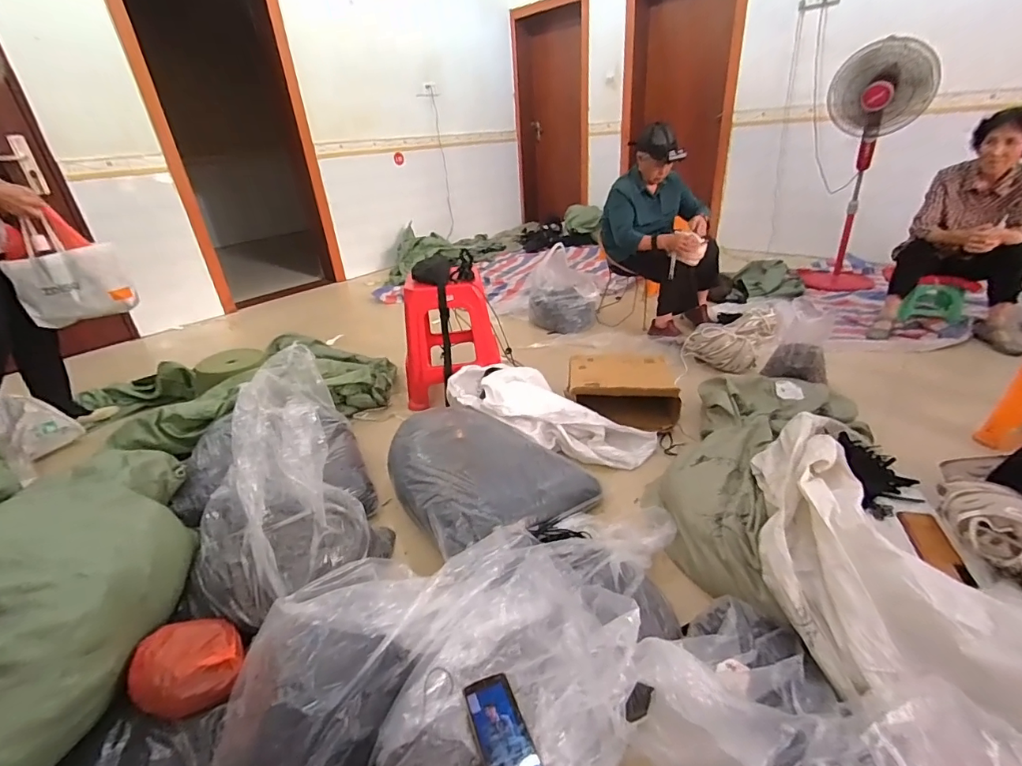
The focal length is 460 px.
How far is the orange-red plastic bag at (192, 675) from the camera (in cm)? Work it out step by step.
Opposite edges: (128, 668), (241, 668)
Physical size: about 21.1 cm
Size in the image = 241 - 128 = 113 px
Distance from the camera = focal length * physical size / size in the image = 460 * 21.1 / 113 = 85.9 cm
